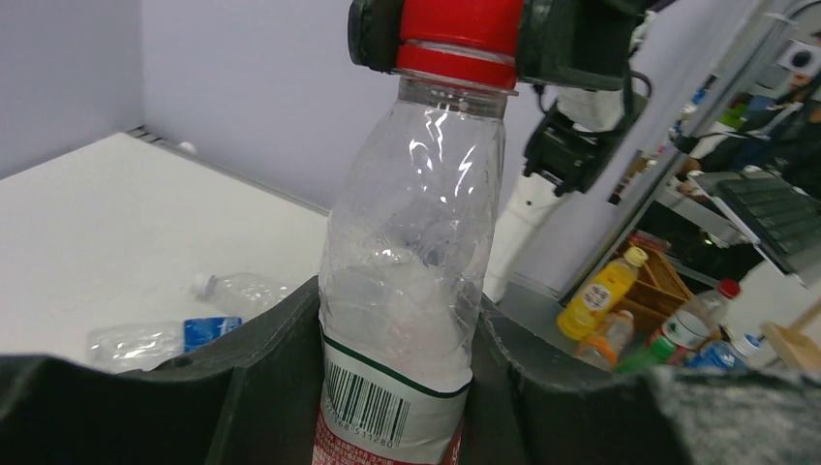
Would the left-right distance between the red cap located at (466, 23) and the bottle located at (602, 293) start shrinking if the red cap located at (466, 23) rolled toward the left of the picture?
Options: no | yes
no

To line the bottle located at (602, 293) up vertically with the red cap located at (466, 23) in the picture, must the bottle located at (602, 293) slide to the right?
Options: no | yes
no

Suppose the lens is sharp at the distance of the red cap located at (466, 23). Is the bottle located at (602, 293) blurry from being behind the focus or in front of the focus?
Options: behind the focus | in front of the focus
behind the focus

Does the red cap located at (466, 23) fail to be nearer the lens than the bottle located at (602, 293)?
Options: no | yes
no

